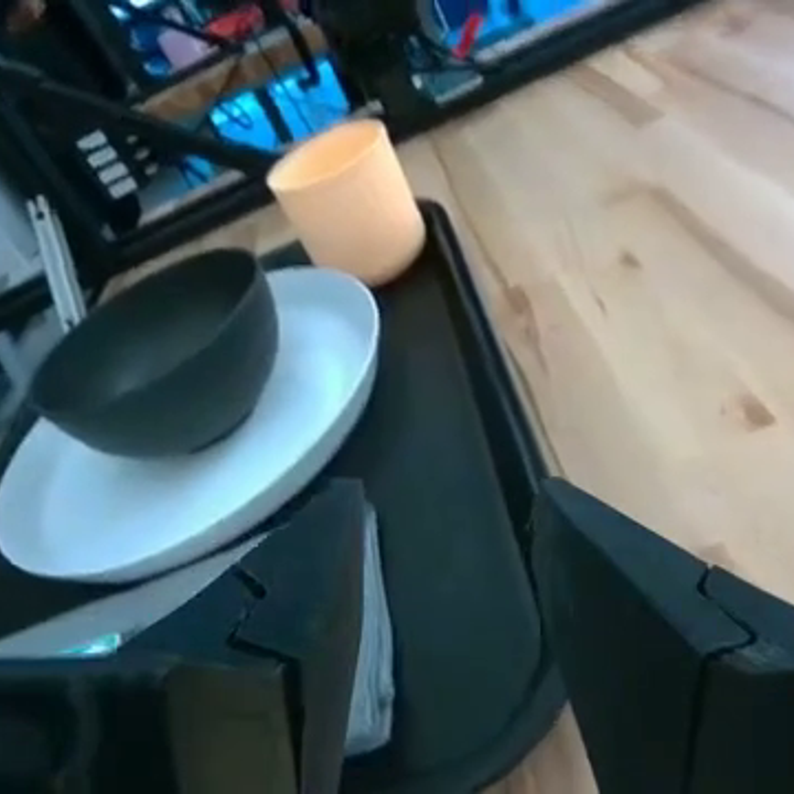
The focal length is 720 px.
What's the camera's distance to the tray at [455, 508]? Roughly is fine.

Judging by eye, the tray at [455, 508] is 32 cm from the camera.

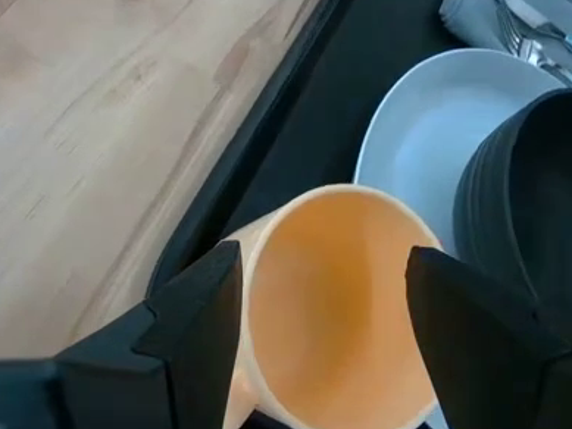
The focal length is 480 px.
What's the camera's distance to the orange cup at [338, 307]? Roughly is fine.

Judging by eye, the orange cup at [338, 307] is 23 cm from the camera.

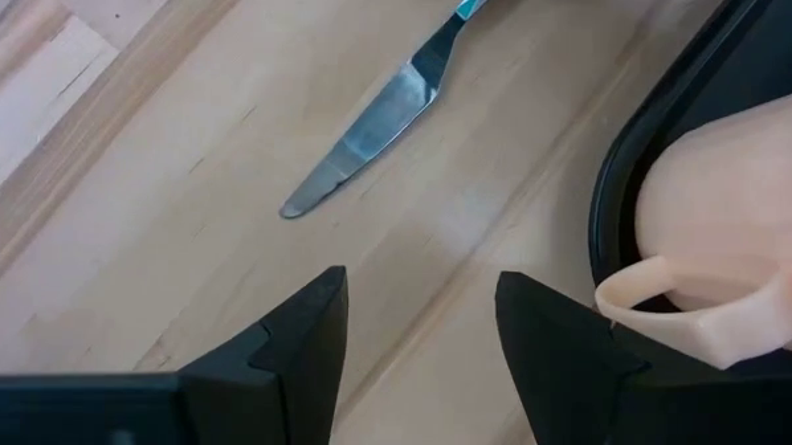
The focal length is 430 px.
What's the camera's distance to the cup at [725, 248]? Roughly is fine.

Judging by eye, the cup at [725, 248] is 13 cm from the camera.

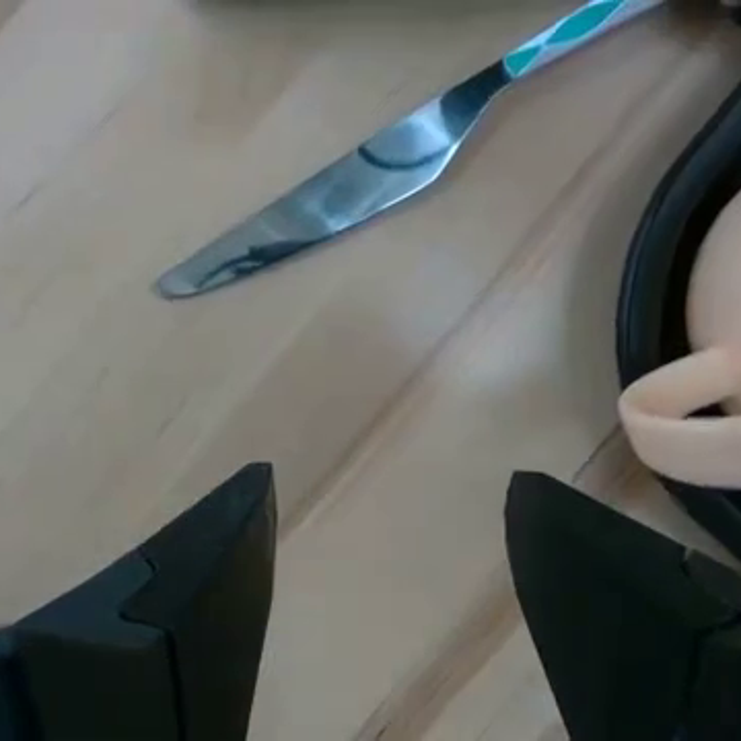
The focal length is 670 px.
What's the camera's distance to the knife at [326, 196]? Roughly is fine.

Judging by eye, the knife at [326, 196] is 18 cm from the camera.

